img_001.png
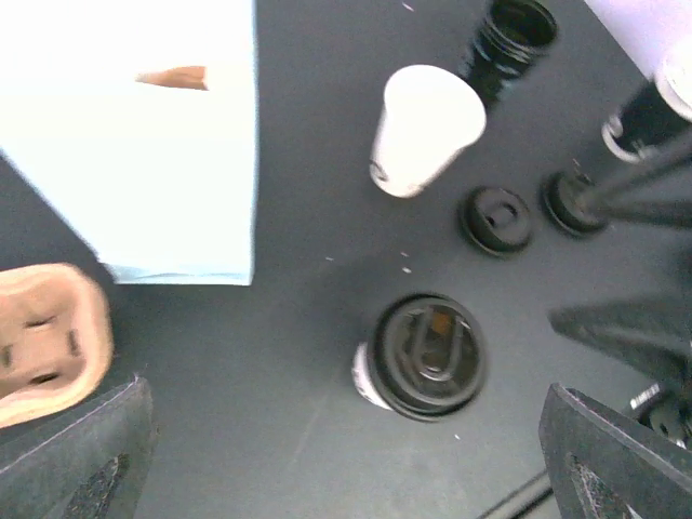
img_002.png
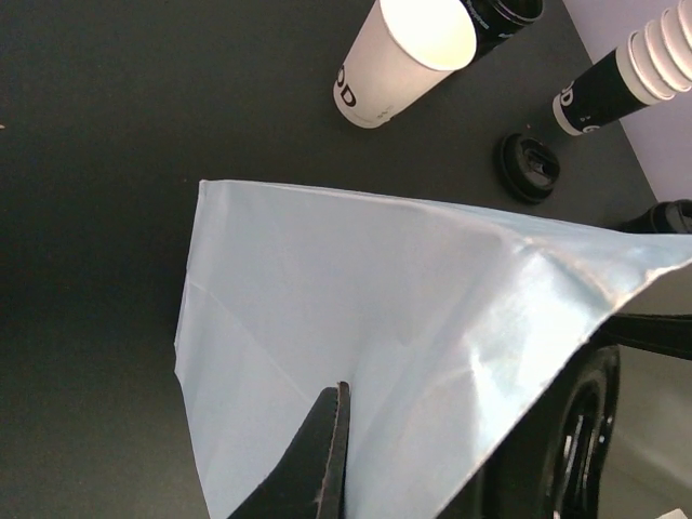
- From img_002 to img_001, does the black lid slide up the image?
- No
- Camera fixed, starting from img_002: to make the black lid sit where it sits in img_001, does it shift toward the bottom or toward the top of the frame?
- Toward the bottom
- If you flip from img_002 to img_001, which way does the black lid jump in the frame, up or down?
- Down
